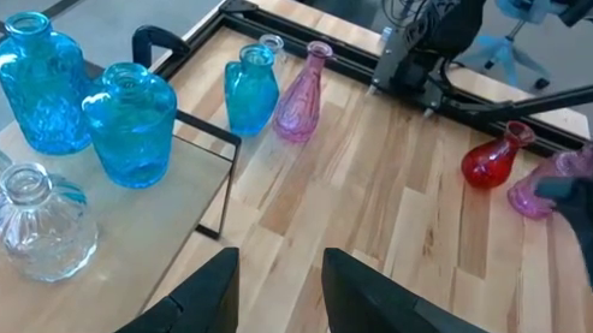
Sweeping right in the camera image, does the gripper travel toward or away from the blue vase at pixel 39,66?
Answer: away from
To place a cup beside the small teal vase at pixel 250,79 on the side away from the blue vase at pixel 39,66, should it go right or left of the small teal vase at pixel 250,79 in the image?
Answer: right
